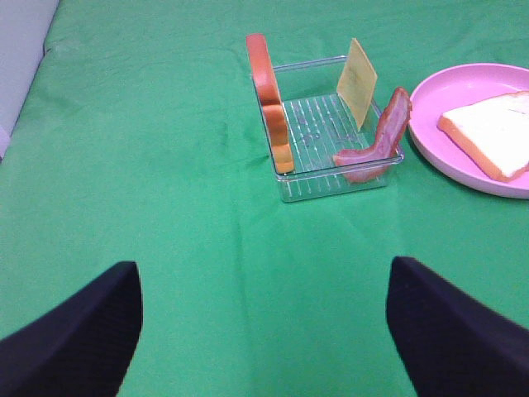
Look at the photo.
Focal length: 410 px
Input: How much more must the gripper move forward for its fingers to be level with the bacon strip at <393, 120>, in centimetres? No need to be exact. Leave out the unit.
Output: 32
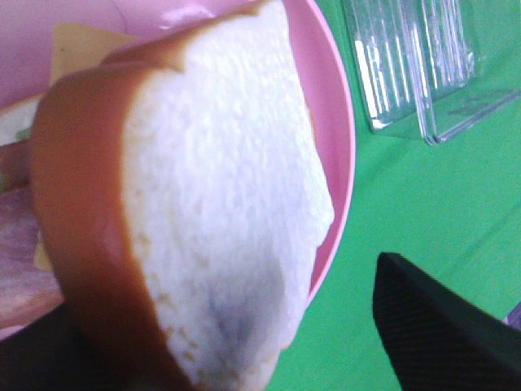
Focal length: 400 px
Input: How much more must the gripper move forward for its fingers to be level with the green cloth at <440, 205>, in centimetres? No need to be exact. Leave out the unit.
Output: 19
